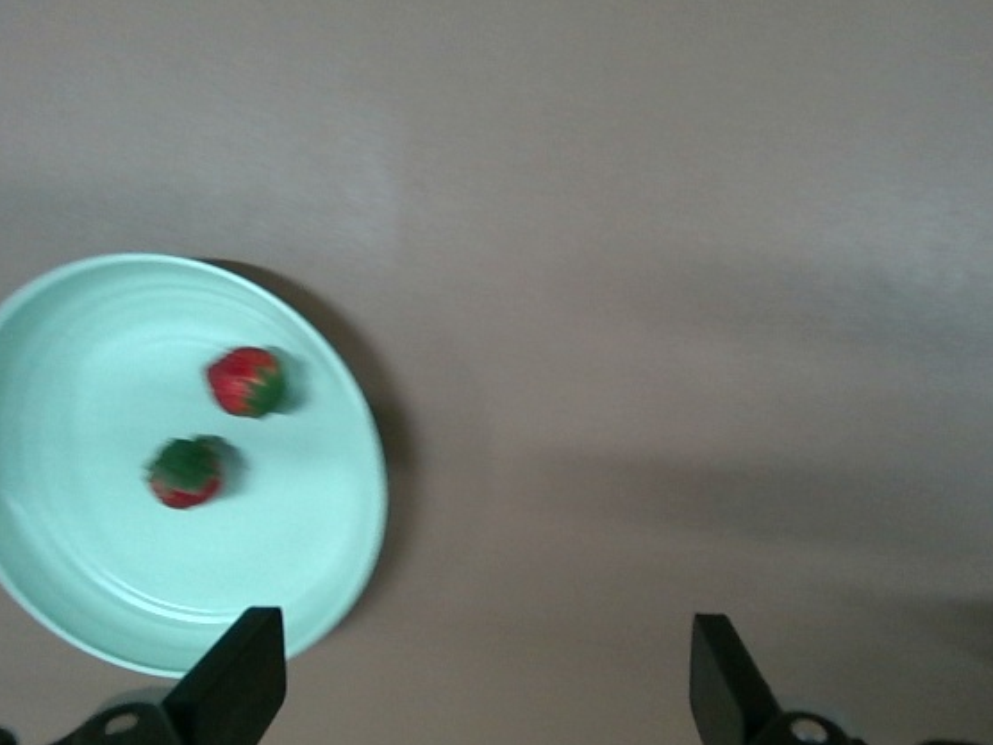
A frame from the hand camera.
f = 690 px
fingertips to the plate located at [340, 544], forward component along the tool axis only?
about 15.7 cm

left shift needed to align gripper with the plate located at [340, 544]?
yes

